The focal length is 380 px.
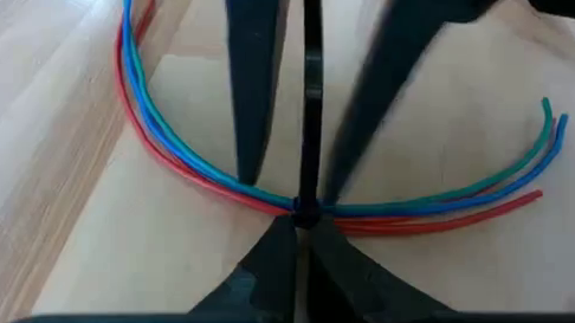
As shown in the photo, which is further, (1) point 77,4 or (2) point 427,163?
(1) point 77,4

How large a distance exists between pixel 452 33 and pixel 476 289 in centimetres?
12.5

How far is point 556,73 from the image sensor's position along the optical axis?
171mm

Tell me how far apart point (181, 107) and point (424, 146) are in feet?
0.295

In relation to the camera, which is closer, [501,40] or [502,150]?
[502,150]

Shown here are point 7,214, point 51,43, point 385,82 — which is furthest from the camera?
point 51,43

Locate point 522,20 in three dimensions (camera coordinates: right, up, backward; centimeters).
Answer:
(11.5, 6.9, -19.6)

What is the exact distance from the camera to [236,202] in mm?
119

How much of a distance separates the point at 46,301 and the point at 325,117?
106 mm

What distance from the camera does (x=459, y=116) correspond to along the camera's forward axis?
150 millimetres

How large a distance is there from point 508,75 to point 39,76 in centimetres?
19.4

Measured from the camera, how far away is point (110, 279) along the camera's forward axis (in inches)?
3.95

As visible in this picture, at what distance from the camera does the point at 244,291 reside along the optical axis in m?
0.063

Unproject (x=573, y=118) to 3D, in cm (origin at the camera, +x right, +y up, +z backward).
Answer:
(11.0, 1.6, -15.4)

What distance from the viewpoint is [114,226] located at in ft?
0.362

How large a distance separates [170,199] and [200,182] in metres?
0.011

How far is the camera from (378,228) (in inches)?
4.60

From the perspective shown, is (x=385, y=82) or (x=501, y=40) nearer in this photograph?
(x=385, y=82)

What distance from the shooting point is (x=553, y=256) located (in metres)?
0.116

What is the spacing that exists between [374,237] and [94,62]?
13.1cm

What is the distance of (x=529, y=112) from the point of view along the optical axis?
154 millimetres

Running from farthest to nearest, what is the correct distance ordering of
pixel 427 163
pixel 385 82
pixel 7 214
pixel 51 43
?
pixel 51 43, pixel 427 163, pixel 7 214, pixel 385 82

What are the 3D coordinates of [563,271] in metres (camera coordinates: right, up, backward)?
(0.079, -0.032, -0.114)
